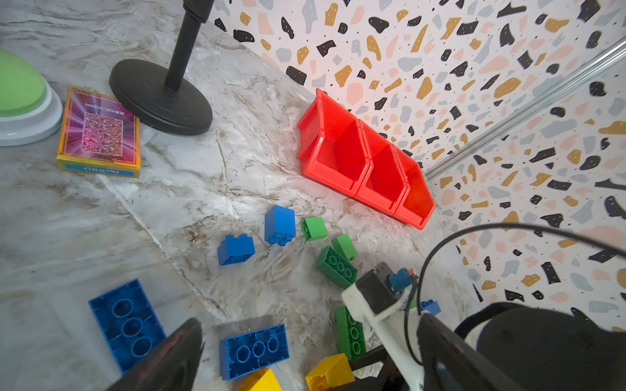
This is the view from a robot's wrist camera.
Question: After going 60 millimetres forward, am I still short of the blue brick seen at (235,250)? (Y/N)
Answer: Y

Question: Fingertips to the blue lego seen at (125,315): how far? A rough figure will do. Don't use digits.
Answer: one hundred sixty-five millimetres

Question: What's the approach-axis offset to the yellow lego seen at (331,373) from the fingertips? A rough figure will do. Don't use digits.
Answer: seventy-one millimetres

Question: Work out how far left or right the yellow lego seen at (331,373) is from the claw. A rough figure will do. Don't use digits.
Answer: right by twenty-five millimetres

